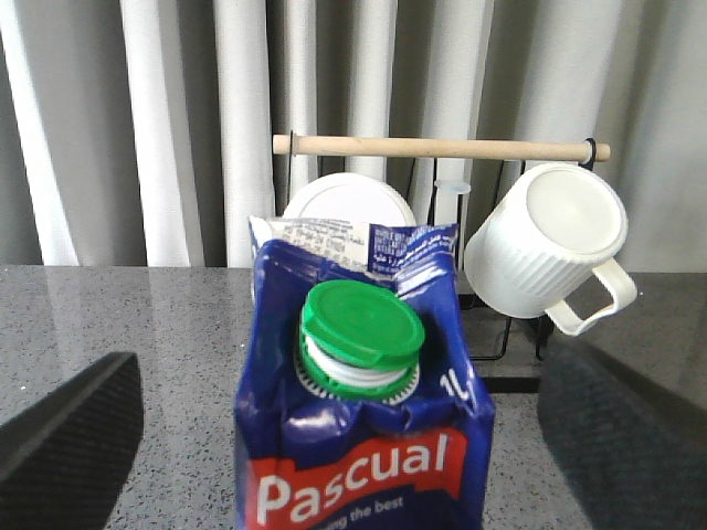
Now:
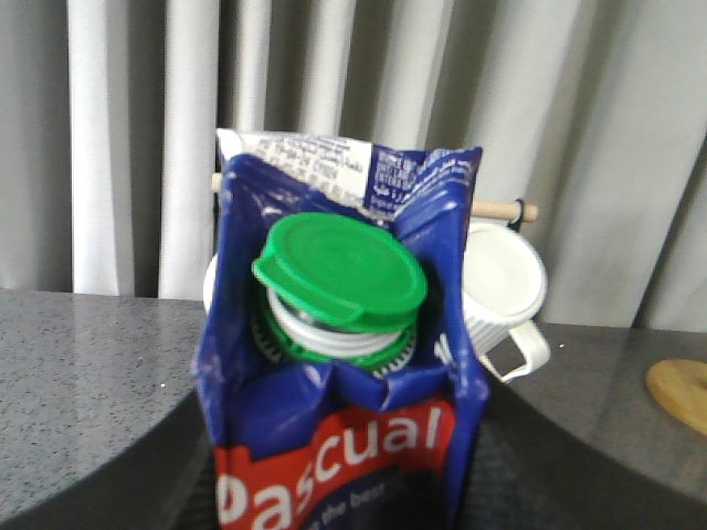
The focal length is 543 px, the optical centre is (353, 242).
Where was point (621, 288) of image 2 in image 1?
[700, 232]
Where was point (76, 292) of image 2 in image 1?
[151, 265]
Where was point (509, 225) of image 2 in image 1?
[581, 165]
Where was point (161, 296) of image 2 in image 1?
[230, 264]
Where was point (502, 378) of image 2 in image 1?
[583, 322]
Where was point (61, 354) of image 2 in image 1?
[144, 322]
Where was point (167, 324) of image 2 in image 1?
[239, 290]
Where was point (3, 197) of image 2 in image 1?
[78, 177]
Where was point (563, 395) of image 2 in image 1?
[646, 342]
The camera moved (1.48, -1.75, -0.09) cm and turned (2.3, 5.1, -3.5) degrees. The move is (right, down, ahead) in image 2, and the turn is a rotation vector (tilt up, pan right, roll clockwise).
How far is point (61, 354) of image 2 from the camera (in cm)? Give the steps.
Same point in image 1: (144, 322)
Lens distortion: small
With the camera's turn undone = (144, 322) rotated by (-2.3, -5.1, 3.5) degrees = (79, 333)
Disparity in y = 333 - 354 = -21 px
Pixels from centre = 333 - 242 = 91 px
Depth = (focal length * move down - pixels from centre * move ahead) / disparity = (543 * (-1.75) - 91 * (-0.09)) / (-21) = (-950.25 - (-8.19)) / (-21) = -942.06 / (-21) = 44.9 cm
